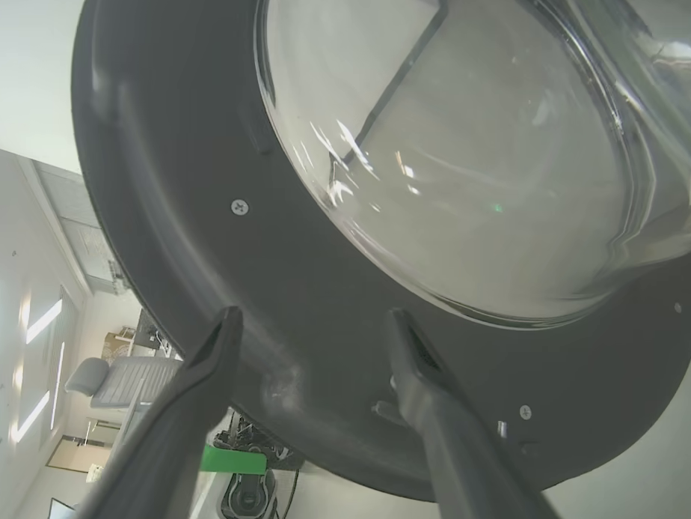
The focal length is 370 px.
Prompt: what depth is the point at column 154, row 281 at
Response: 11.2 centimeters

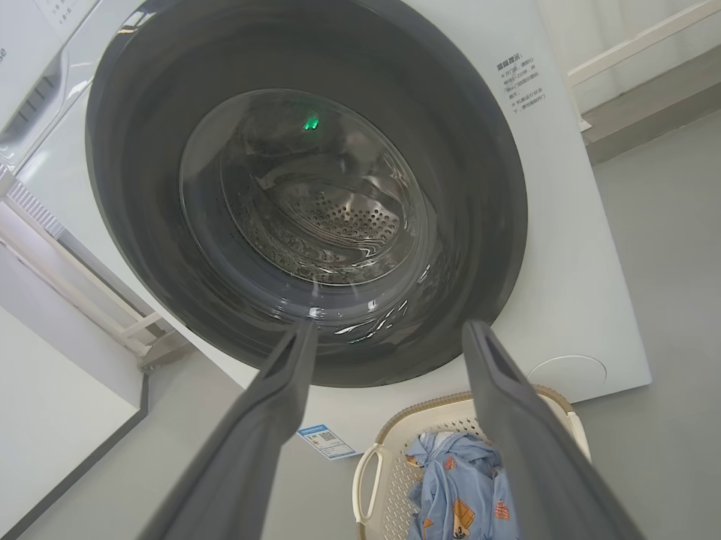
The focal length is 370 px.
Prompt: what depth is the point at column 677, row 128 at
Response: 97.1 centimeters

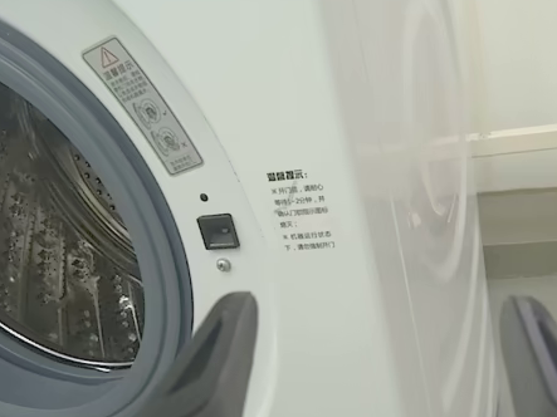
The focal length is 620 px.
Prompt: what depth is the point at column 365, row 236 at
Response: 31.8 centimeters

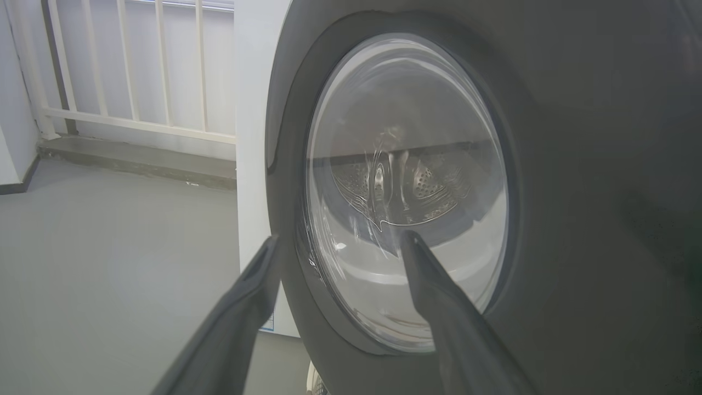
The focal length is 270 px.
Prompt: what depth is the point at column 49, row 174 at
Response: 112.1 centimeters

